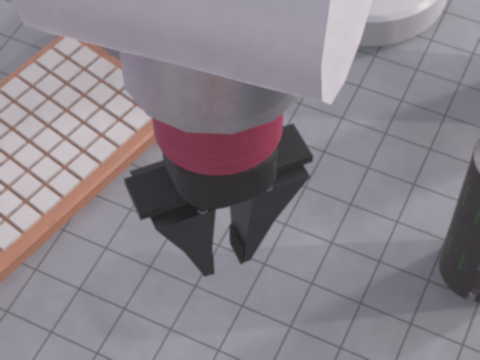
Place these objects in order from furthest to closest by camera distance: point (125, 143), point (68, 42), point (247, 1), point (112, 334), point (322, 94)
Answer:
point (68, 42) > point (125, 143) > point (112, 334) > point (322, 94) > point (247, 1)

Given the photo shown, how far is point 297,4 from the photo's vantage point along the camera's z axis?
276 millimetres

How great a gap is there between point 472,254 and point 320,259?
11.1 cm

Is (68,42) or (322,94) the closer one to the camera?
(322,94)

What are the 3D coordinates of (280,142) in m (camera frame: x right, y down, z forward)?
(0.020, -0.019, 0.451)

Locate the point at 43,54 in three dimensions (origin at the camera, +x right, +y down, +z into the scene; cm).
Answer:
(-15.6, -10.0, 71.3)

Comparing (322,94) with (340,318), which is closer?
(322,94)

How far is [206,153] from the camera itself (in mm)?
386

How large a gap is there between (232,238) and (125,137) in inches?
7.47

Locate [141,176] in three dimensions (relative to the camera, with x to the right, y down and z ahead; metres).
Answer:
(-0.048, -0.002, 0.437)

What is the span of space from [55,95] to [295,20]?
43.9cm

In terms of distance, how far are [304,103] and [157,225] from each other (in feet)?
0.98

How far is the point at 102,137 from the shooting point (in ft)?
2.18

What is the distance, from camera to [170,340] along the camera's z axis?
58.8cm

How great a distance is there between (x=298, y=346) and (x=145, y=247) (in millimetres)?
130

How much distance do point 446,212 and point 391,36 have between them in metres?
0.16

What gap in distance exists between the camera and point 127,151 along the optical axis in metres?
0.66

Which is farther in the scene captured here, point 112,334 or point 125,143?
point 125,143

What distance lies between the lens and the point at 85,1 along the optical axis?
0.995 ft

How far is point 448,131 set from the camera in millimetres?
680

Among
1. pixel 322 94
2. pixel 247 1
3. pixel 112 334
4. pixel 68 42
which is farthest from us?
pixel 68 42

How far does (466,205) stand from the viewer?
0.53m

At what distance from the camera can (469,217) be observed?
531 millimetres
